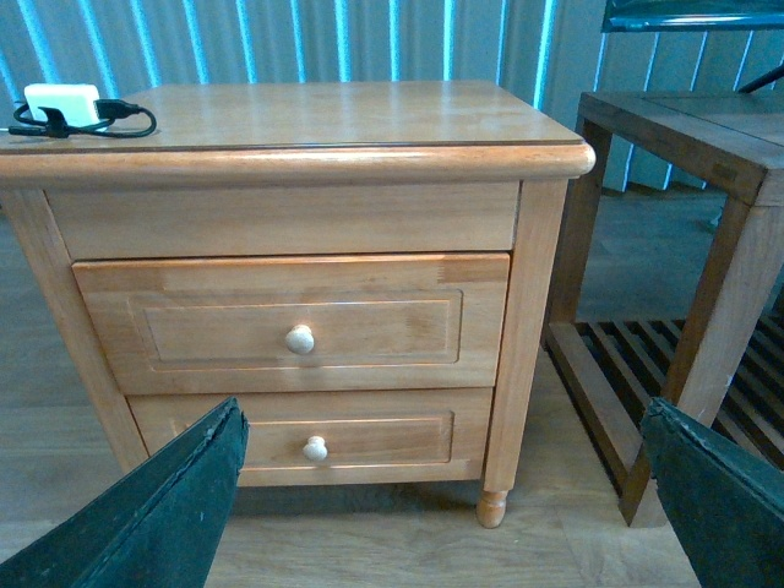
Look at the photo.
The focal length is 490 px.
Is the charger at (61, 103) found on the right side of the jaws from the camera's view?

No

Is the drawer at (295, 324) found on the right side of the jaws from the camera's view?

No

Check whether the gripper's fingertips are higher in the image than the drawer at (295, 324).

No

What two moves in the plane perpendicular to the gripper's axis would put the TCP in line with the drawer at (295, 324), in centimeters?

Left 9.5 cm, then down 16.5 cm

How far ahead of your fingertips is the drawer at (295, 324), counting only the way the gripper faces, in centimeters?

28.8 cm

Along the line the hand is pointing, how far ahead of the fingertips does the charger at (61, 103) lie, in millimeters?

328 mm

